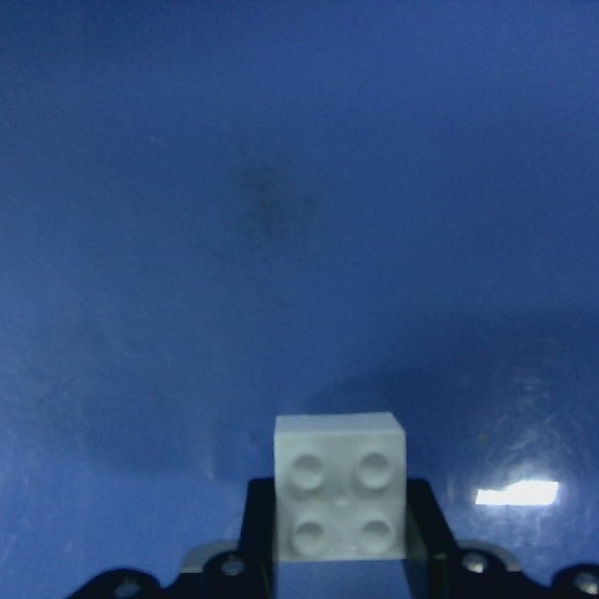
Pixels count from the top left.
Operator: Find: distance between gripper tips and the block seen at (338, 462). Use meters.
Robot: 0.023
